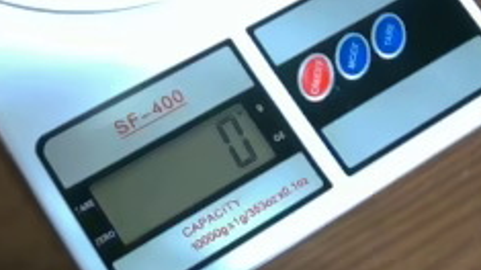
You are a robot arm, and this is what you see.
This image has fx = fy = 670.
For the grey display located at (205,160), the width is 0.02 m.
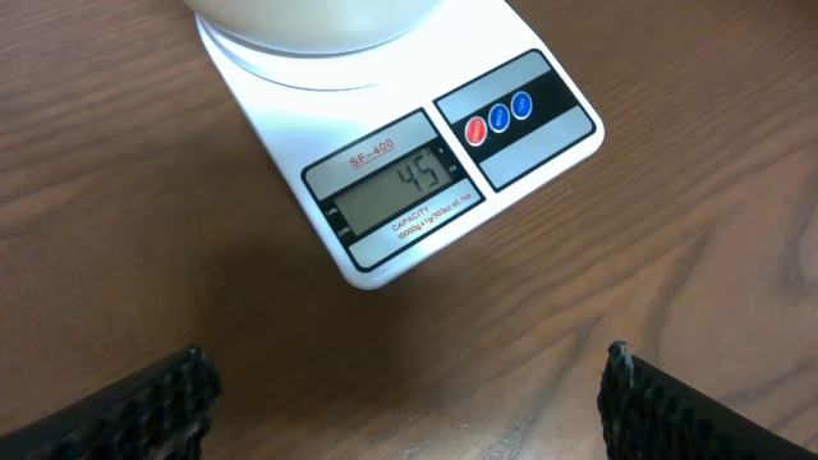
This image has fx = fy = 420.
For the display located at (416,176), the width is 0.02 m.
